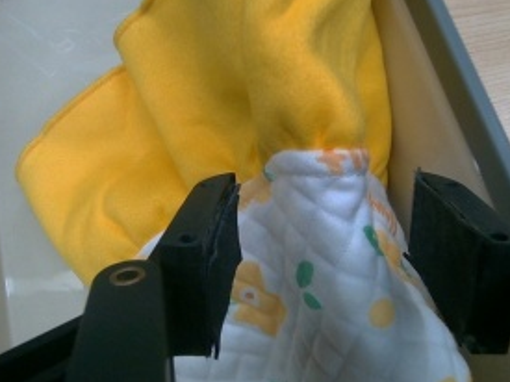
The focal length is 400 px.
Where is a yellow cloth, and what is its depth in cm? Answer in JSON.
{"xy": [258, 104], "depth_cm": 8.1}
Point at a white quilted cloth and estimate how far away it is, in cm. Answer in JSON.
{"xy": [336, 336], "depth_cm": 8.3}
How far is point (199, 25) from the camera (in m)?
0.107
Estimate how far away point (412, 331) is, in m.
0.082
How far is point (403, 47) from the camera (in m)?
0.131
